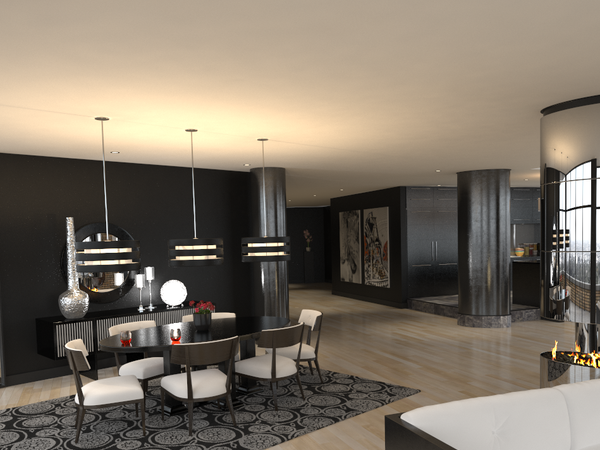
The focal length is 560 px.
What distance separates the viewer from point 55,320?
6447 millimetres

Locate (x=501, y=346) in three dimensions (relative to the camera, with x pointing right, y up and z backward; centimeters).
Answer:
(293, -177, -799)

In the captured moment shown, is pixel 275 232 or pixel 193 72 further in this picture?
pixel 275 232

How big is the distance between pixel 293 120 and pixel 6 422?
12.7ft

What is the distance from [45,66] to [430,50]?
2302mm

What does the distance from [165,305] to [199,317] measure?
242cm

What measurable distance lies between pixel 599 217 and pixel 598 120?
0.77 metres

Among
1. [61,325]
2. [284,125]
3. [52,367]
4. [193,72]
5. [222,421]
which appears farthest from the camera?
[52,367]

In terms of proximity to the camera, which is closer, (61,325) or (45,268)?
(61,325)

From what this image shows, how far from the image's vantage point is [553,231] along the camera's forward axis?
484cm

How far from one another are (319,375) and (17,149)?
425 cm

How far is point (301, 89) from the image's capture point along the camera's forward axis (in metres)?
4.14

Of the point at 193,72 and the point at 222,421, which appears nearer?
the point at 193,72

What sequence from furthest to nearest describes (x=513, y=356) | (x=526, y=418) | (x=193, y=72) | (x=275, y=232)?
(x=275, y=232)
(x=513, y=356)
(x=193, y=72)
(x=526, y=418)

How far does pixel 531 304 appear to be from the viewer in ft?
34.8

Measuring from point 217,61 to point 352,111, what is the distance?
174cm

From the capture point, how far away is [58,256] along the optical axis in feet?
22.8

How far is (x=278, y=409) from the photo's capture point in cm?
524

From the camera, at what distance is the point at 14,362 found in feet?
21.4

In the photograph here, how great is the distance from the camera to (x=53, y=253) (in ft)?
22.6

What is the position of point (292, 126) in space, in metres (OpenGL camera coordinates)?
(-0.07, 0.95, -5.50)

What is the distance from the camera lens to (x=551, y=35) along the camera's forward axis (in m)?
3.17

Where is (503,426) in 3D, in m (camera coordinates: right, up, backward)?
(1.05, -1.03, -2.79)
